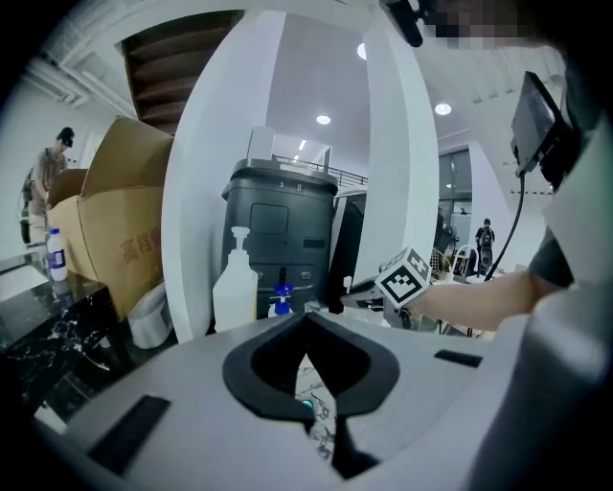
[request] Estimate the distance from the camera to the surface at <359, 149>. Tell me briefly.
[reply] Roughly 541.6 cm from the viewpoint.
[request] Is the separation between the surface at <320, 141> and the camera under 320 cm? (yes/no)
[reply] No.
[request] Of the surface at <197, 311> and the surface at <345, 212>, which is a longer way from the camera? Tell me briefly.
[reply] Looks like the surface at <345, 212>.
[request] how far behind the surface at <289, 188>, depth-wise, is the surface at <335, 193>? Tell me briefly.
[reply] Just about 10.8 cm.
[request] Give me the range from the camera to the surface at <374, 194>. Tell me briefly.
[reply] Roughly 57.7 cm from the viewpoint.
